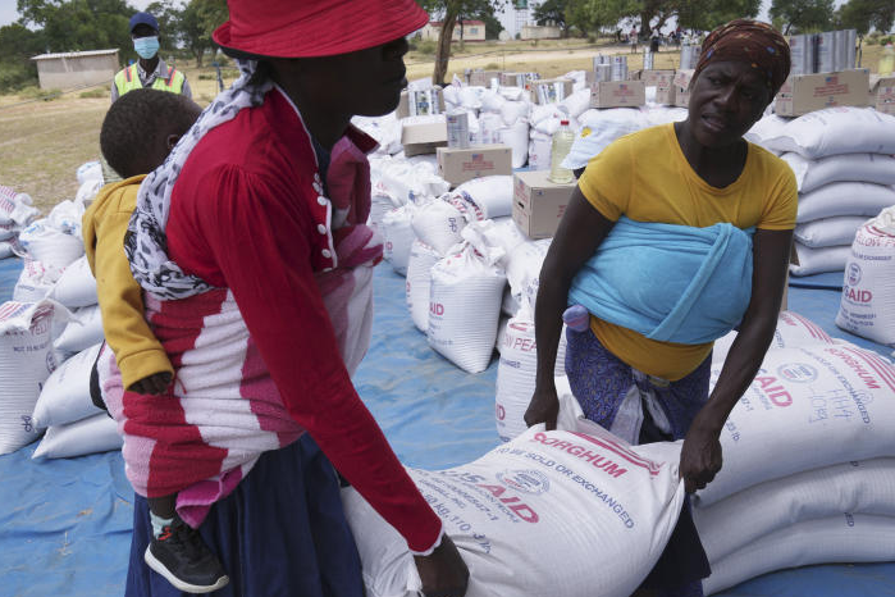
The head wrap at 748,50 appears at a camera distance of 1.84 m.
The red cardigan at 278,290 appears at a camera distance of 1.28 m.
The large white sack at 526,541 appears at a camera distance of 1.85 m.
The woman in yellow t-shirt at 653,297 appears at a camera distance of 2.00 m.
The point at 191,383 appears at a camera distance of 1.51 m.
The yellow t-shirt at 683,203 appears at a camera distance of 1.96 m.
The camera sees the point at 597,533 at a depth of 1.95 m.
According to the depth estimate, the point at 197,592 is 1.60 m from the camera.
